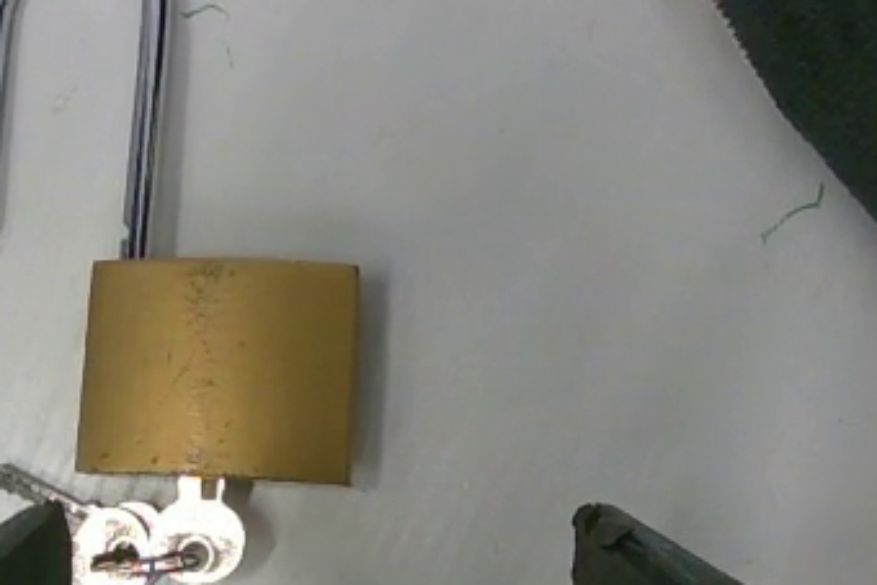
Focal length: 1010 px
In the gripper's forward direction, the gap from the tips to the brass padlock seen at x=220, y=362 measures 5.3 cm.
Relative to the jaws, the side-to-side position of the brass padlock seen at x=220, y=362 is 2.0 cm to the left.
